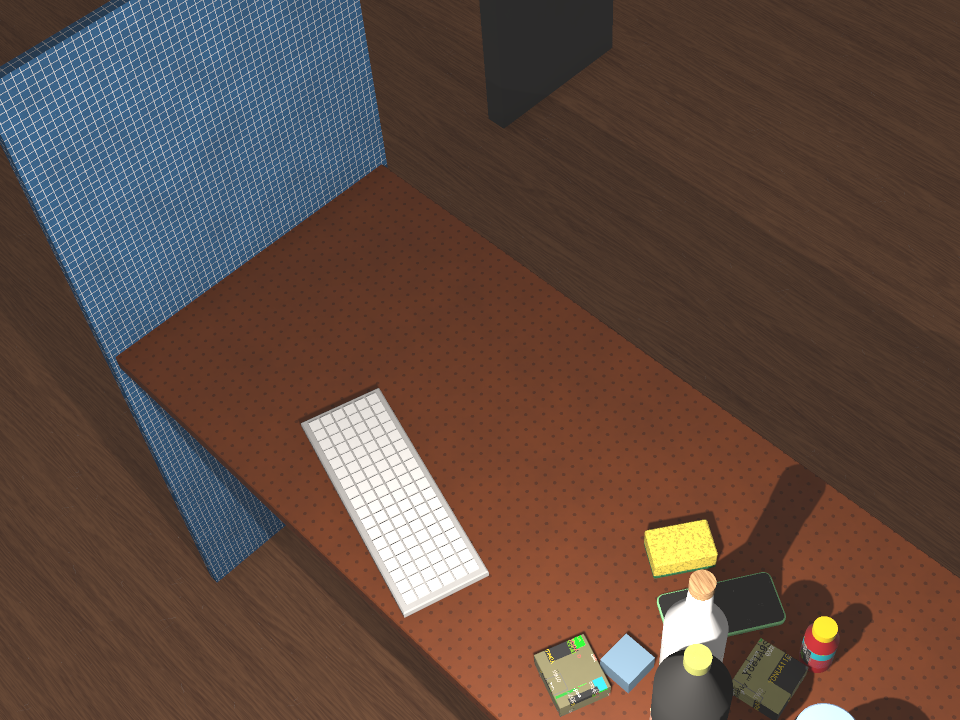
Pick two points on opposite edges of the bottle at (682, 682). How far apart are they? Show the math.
True size ~ 8.6 cm
Edge pixels: (653, 682), (732, 682)
Size in the image = 732 - 653 = 79 px
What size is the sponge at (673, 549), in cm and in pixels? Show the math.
True size ~ 9.3 cm
Edge pixels: (647, 555), (713, 542)
Size in the image = sqrt((713 - 647)**2 + (555 - 542)**2) = 67 px
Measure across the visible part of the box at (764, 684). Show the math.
True size ~ 8.2 cm
Edge pixels: (751, 705), (784, 653)
Size in the image = sqrt((784 - 751)**2 + (705 - 653)**2) = 62 px
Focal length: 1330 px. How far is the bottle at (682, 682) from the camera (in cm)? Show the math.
Distance from the camera = focal length * true size / size in the image = 1330 * 8.6 / 79 = 144.8 cm
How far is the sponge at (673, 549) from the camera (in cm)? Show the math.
Distance from the camera = focal length * true size / size in the image = 1330 * 9.3 / 67 = 184.6 cm
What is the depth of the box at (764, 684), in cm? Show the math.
Distance from the camera = focal length * true size / size in the image = 1330 * 8.2 / 62 = 175.9 cm
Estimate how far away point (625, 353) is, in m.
2.046
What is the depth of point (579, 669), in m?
1.714
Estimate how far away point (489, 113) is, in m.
3.445
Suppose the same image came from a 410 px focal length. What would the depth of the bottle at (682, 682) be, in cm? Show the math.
Distance from the camera = focal length * true size / size in the image = 410 * 8.6 / 79 = 44.6 cm
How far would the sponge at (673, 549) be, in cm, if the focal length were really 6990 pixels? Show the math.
Distance from the camera = focal length * true size / size in the image = 6990 * 9.3 / 67 = 970.3 cm
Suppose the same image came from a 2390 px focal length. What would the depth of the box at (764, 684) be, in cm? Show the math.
Distance from the camera = focal length * true size / size in the image = 2390 * 8.2 / 62 = 316.1 cm
